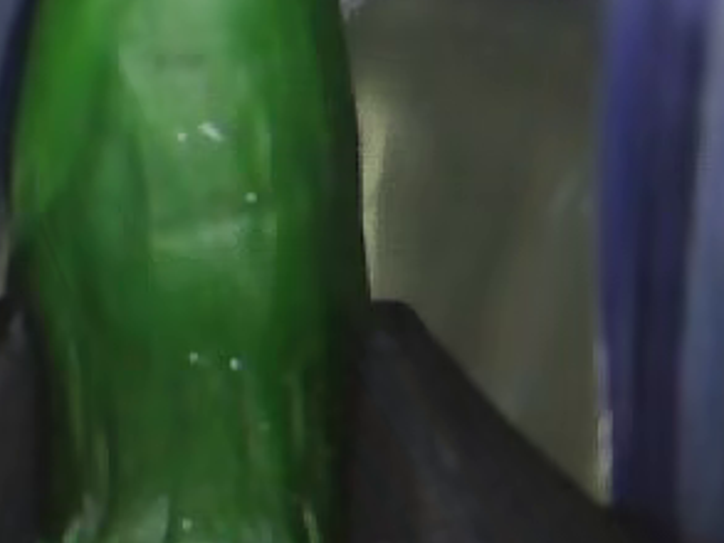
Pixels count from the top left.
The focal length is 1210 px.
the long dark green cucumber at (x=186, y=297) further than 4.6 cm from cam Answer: Yes.
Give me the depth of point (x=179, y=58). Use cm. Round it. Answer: The camera is 10 cm from point (x=179, y=58).
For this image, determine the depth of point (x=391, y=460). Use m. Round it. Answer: 0.10 m, roughly.
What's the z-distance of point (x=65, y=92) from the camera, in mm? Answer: Around 103 mm.
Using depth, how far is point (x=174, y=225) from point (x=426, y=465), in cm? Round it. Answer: approx 3 cm
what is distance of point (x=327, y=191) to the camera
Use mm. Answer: It's roughly 108 mm from the lens.
